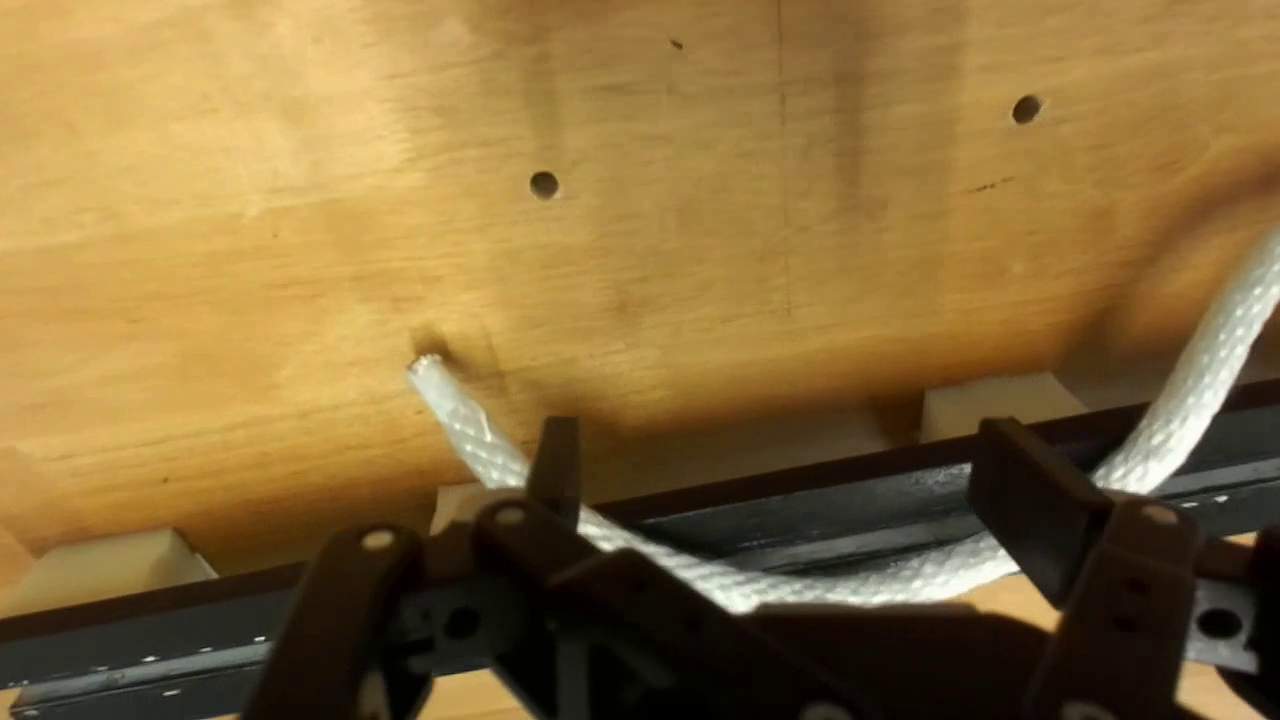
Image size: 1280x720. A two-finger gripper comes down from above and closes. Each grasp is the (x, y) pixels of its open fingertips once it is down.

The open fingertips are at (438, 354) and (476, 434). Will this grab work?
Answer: No

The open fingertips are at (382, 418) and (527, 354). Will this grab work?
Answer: Yes

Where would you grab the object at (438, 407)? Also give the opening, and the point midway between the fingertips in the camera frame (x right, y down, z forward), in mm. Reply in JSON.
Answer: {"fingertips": [[428, 425], [506, 380]], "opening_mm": 38, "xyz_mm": [-66, 15, 278]}

